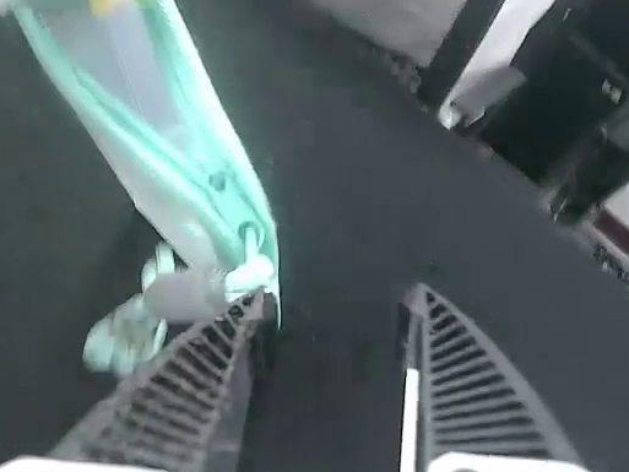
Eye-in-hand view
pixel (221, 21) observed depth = 48 centimeters.
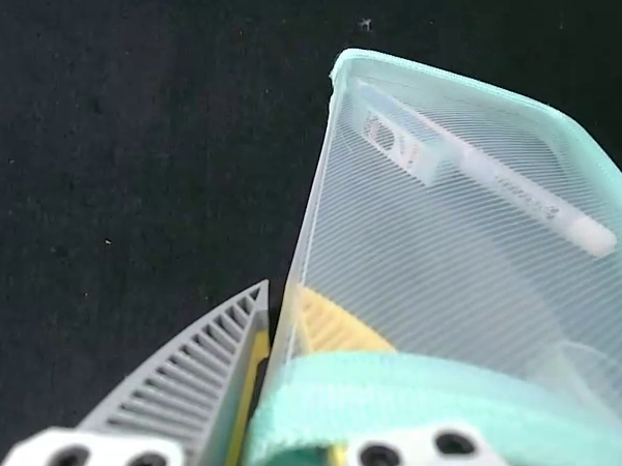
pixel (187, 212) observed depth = 21 centimeters.
